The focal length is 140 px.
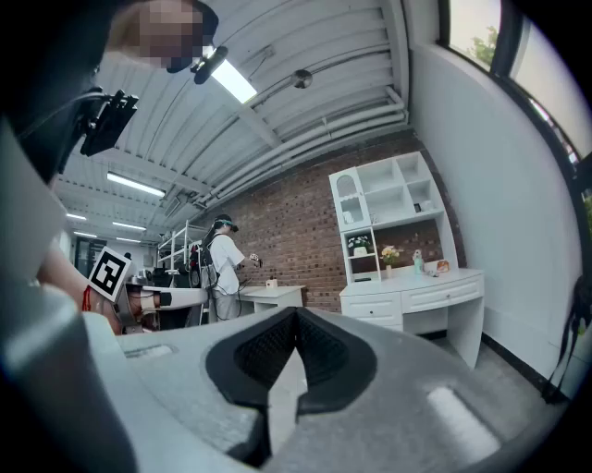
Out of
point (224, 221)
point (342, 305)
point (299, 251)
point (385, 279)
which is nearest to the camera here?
point (342, 305)

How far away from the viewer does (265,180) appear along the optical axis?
2.377 meters

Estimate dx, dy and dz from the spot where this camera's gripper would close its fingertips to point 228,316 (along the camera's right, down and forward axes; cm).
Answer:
(-64.6, 69.8, 104.4)

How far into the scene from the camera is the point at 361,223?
4.032 ft

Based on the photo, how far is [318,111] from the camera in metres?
1.552

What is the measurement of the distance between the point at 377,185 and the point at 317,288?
1430 mm

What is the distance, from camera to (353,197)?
129.9 cm

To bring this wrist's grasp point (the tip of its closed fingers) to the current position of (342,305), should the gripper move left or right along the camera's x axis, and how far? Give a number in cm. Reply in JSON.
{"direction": "right", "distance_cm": 31.8}

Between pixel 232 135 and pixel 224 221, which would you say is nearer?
pixel 224 221

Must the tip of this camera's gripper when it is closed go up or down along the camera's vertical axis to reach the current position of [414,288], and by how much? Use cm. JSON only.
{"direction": "down", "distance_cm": 26.1}

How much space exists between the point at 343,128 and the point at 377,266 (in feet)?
5.606

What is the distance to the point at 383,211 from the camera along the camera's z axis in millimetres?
1376

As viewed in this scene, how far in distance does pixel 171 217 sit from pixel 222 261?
3.618 m

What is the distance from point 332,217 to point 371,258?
0.672 m

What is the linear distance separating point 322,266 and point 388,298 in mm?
967

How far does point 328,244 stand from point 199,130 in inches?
97.12

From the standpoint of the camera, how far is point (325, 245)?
5.585 feet

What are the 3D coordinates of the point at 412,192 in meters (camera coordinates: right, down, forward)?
(1.232, -0.487, 1.219)

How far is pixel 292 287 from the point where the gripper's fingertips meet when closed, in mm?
1604

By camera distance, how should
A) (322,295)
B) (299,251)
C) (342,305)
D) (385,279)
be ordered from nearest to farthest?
1. (342,305)
2. (385,279)
3. (322,295)
4. (299,251)

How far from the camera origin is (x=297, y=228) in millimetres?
1918

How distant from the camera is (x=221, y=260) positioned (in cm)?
117.0

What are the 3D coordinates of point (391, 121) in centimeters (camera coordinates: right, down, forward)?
(119.9, -148.4, 126.7)

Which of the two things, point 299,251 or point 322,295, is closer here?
point 322,295

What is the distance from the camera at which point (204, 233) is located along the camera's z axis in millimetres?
2649

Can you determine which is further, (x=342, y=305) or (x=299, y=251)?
(x=299, y=251)

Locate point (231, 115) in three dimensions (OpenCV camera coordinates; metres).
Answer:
(-0.895, -1.660, 1.437)
